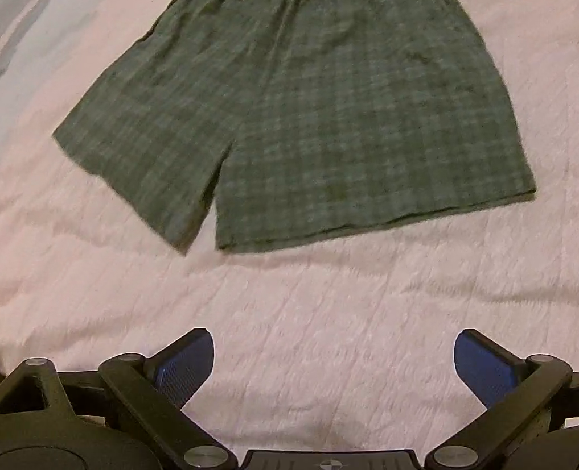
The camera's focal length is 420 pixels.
1. How far away from the viewer does the point at 252,103 sit?
0.410 meters
2. The point at 480,98 — depth?
0.347 meters
3. Which is the more faraway one, the point at 79,250 or the point at 167,38?
The point at 167,38
4. What is the distance between the camera and the point at 492,378?
0.097 meters
5. What's the depth of the point at 242,186 in this frame?
0.376 meters
6. What's the depth to the point at 19,68?
0.603 meters
7. How far would I have to move to get from the point at 492,378 to the point at 252,103 in a straight line?
0.368 meters
